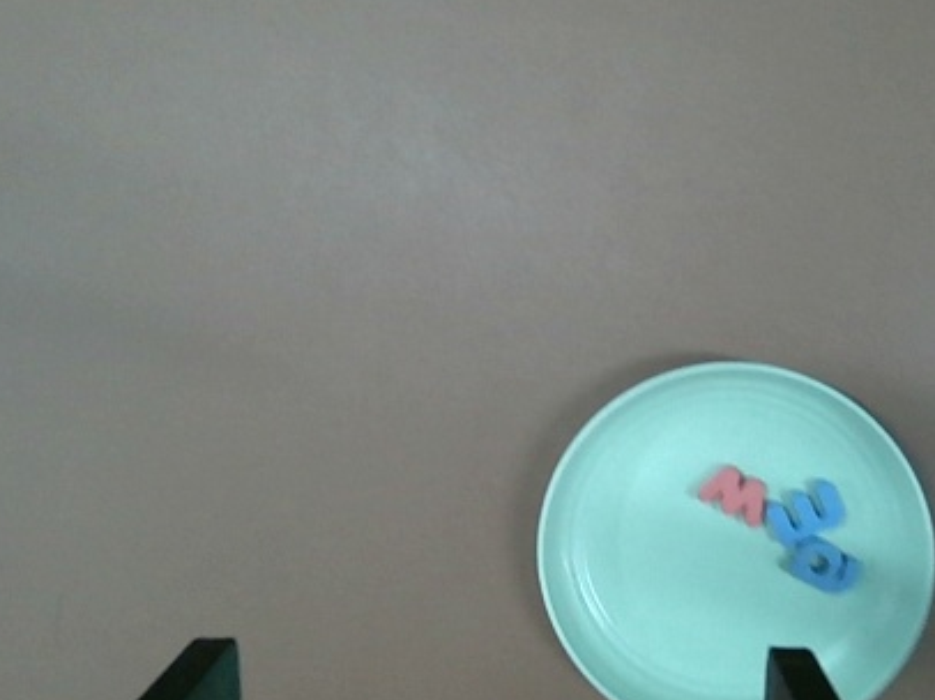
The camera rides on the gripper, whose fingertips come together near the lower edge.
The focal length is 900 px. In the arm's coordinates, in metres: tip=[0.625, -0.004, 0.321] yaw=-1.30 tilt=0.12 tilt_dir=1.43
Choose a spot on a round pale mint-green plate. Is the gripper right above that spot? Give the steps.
Round pale mint-green plate: at (669, 595)
Going straight down, the gripper lands at: (608, 448)
Gap right in the image ≈ 0.030 m
Gap up in the image ≈ -0.081 m
Image right, in the arm's axes = (cos(yaw), sin(yaw)) = (cos(-1.30), sin(-1.30)) = (0.267, -0.964)
Image up, in the arm's axes = (-sin(yaw), cos(yaw)) = (0.964, 0.267)
Move = gap right * image right + gap up * image up = 0.030 * (0.267, -0.964) + (-0.081) * (0.964, 0.267) = (-0.070, -0.051) m
Goal = tip + move = (0.625, -0.004) + (-0.070, -0.051) = (0.555, -0.055) m
Distance to move = sqrt((-0.070)^2 + (-0.051)^2) = 0.087 m
Lined up (within 0.02 m)? 0.087 >= 0.02, so no
